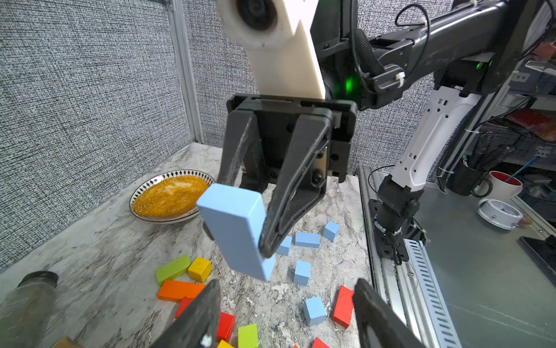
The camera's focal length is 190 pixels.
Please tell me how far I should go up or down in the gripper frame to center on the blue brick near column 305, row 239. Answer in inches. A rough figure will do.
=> Go 10in down.
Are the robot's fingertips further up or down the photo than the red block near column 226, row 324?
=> The robot's fingertips are further up in the photo.
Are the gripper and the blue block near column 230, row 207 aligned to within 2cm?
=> No.
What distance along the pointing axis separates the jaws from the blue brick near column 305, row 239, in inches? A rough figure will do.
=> It's 11in.
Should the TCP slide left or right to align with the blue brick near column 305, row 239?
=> I'd say right.
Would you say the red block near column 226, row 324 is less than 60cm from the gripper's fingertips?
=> Yes.
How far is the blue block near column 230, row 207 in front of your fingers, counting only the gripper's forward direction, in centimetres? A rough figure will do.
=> Something like 2cm.
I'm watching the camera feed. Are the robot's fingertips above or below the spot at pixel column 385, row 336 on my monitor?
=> The robot's fingertips appear above the spot at pixel column 385, row 336 in the camera image.
